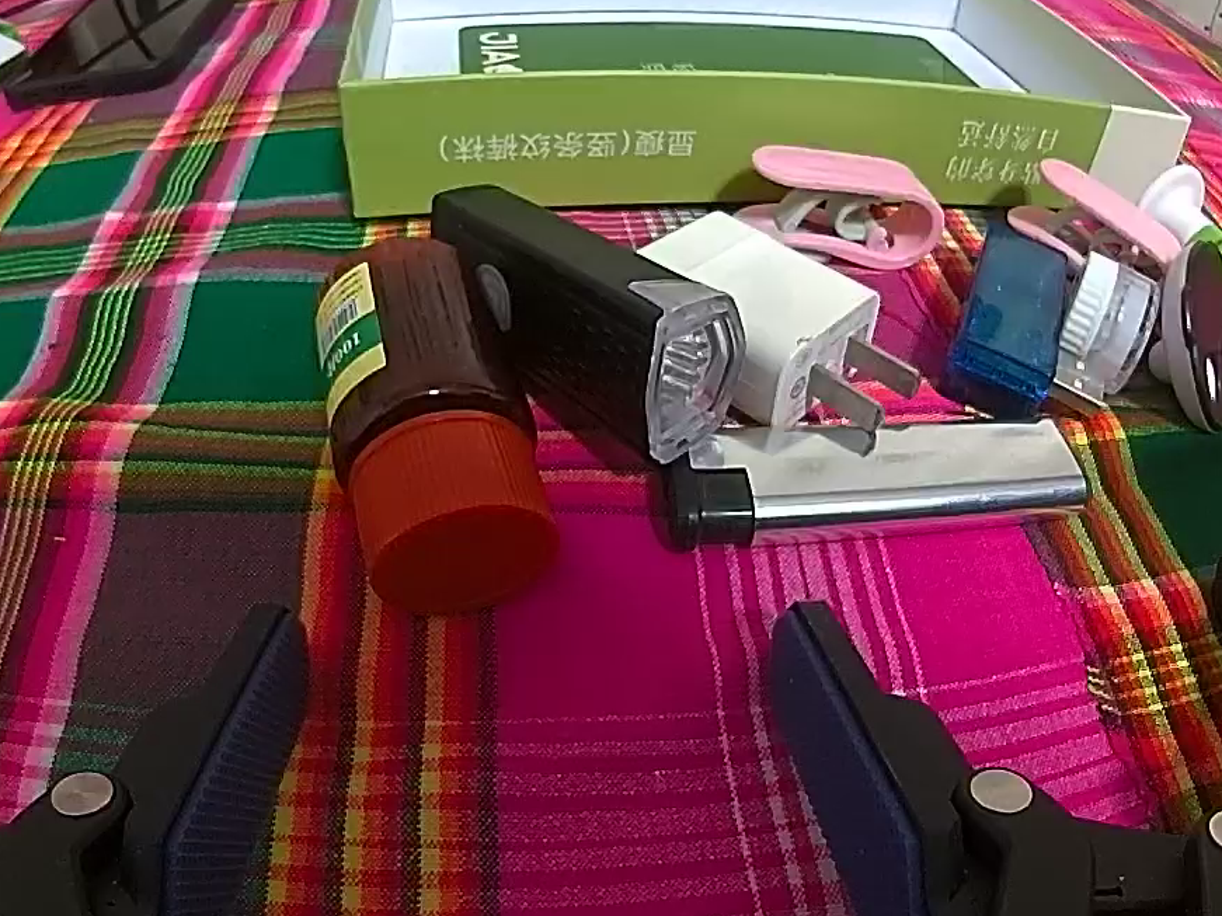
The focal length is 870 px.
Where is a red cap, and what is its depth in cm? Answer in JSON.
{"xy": [434, 413], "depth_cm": 11.8}
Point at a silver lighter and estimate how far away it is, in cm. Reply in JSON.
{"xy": [890, 490], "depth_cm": 13.2}
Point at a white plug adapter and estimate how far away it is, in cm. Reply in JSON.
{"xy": [784, 328], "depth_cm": 14.1}
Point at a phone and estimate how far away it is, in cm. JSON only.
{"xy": [139, 20], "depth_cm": 30.4}
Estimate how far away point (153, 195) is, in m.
0.22
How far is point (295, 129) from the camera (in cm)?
23.9
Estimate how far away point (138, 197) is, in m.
0.22
